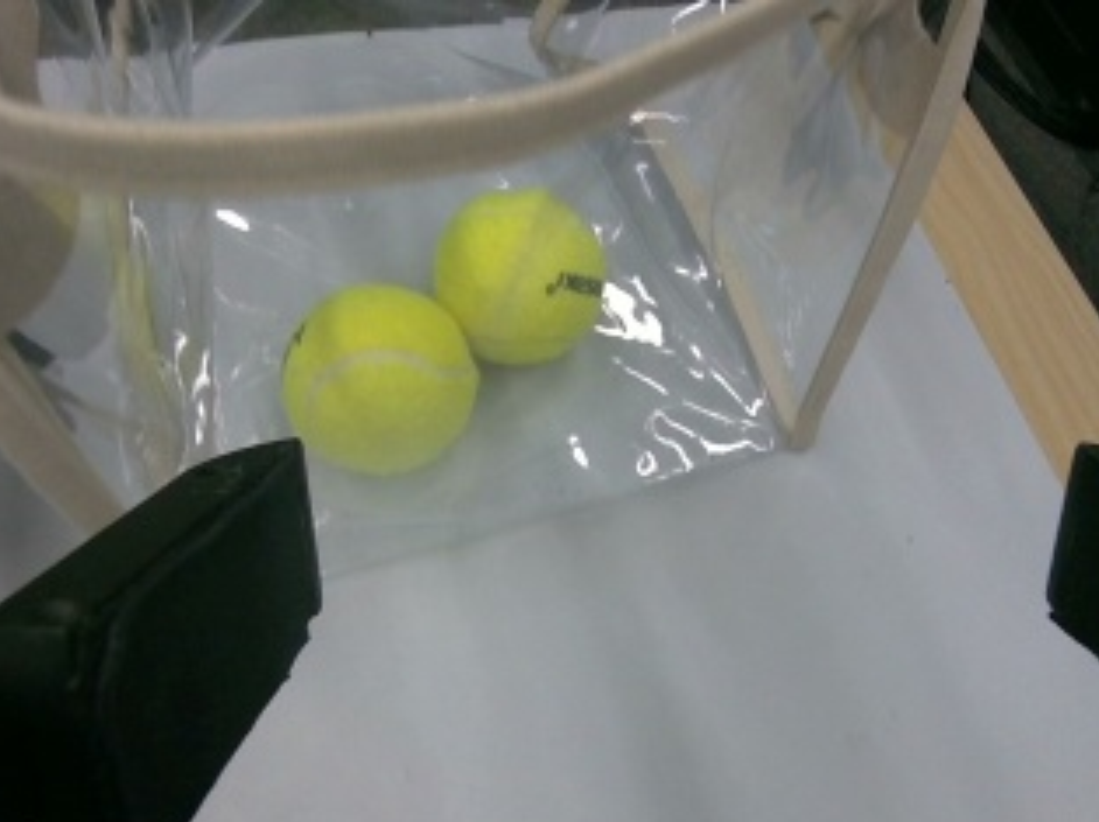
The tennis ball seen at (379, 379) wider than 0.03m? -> Yep
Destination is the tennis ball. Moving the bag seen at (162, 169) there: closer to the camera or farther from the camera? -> Farther
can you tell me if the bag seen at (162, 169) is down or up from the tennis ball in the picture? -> Up
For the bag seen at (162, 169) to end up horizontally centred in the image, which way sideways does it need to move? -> Right
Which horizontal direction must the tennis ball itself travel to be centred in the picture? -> Right
